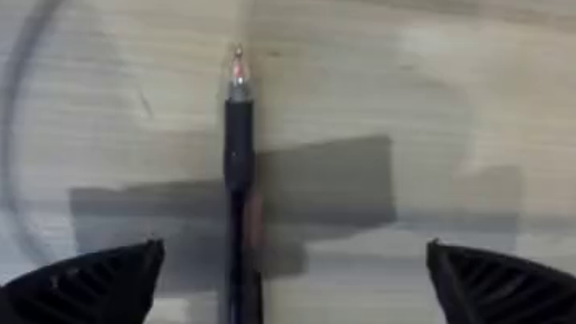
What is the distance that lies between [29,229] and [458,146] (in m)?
0.176

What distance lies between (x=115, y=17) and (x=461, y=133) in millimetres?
143

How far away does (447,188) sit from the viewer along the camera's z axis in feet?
0.831

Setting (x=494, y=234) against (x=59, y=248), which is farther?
(x=494, y=234)

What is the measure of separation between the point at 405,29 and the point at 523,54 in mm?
51

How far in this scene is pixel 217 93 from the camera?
0.227 meters

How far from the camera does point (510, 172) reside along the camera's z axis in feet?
0.839

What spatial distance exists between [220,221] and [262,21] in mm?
80

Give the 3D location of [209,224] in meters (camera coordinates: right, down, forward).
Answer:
(-0.032, 0.026, 0.241)

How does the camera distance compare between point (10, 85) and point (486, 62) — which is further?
point (486, 62)

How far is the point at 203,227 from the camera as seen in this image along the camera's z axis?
0.791ft

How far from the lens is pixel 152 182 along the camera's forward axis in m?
0.232

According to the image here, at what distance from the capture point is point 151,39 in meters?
0.218

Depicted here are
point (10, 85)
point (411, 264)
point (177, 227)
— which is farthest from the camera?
point (411, 264)

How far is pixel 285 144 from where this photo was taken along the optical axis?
0.776 ft

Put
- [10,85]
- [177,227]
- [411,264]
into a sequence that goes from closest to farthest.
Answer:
[10,85]
[177,227]
[411,264]

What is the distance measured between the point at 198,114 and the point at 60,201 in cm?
6.3

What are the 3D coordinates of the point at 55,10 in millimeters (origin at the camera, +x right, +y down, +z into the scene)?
(-81, -52, 211)

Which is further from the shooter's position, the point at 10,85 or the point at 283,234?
the point at 283,234

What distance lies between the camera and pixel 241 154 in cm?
22.5

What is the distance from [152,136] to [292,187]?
59mm

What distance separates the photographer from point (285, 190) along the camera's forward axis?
24.2 cm

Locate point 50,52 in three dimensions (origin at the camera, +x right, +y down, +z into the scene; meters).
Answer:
(-0.084, -0.039, 0.214)
